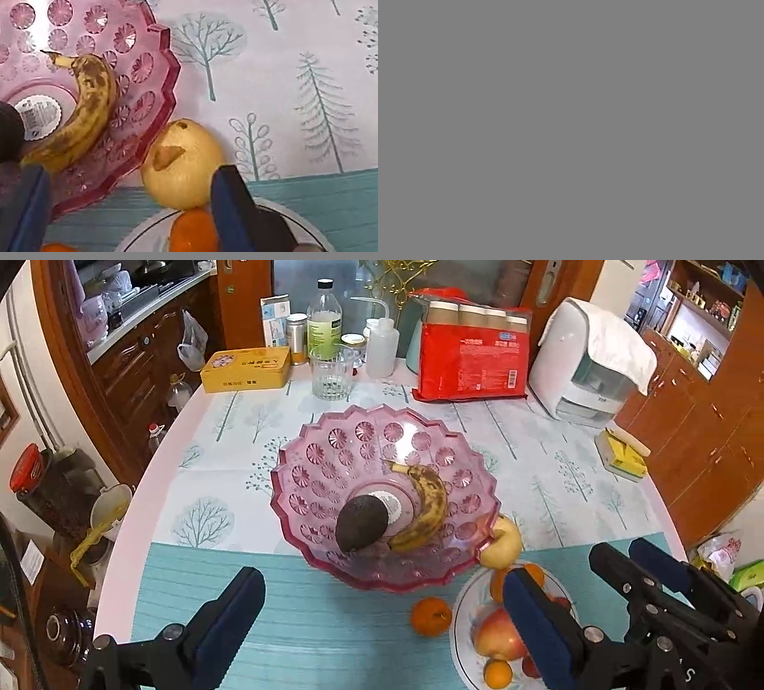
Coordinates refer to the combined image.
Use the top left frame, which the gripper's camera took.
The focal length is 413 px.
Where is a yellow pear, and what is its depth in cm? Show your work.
Pixel: (183, 160)
Endpoints: (164, 206), (202, 125)
Apparent size = √((202 - 164)² + (206 - 125)²) = 89 px
Actual size ≈ 6.9 cm
Depth = focal length · actual size / apparent size = 413 · 6.9 / 89 = 32.0 cm
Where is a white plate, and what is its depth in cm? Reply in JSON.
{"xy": [123, 251], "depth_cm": 30.9}
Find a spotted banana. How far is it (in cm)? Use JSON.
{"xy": [86, 106], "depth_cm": 35.4}
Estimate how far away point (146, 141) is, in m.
0.30
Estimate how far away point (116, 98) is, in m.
0.37
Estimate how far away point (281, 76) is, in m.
0.41
